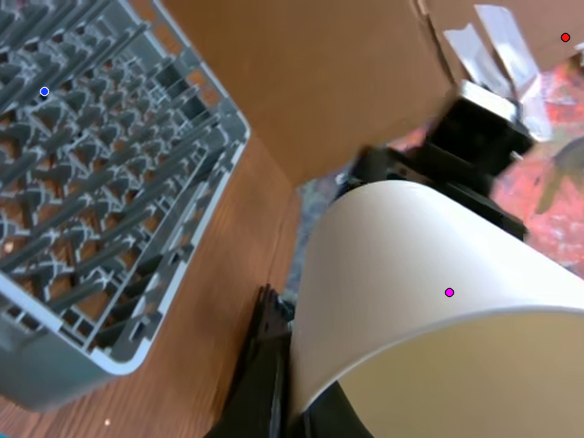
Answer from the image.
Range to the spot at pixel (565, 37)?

799 millimetres

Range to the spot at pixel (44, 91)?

442 millimetres

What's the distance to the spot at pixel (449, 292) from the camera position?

62 millimetres

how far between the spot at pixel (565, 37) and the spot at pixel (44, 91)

937 millimetres

